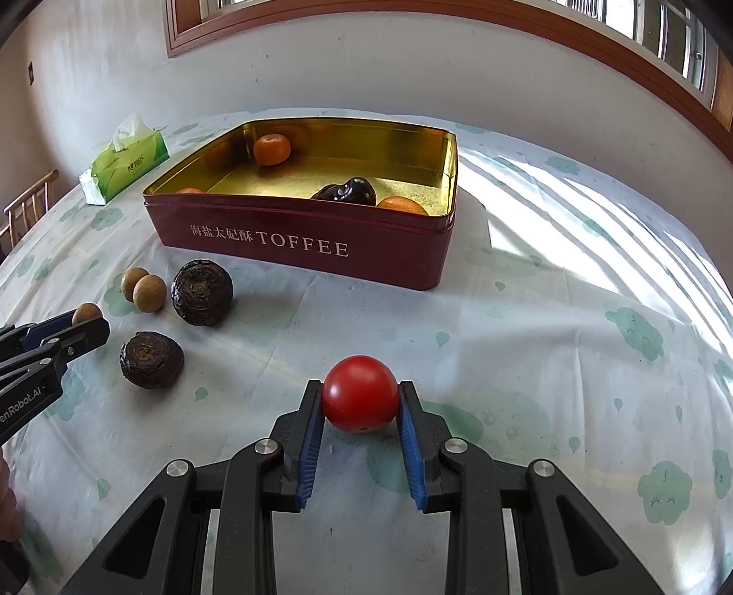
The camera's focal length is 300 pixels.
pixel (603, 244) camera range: 0.228m.
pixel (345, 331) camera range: 0.157m.
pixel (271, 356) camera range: 0.146m.
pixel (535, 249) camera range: 0.211m.
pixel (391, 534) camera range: 0.091m.
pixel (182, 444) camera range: 0.110m.
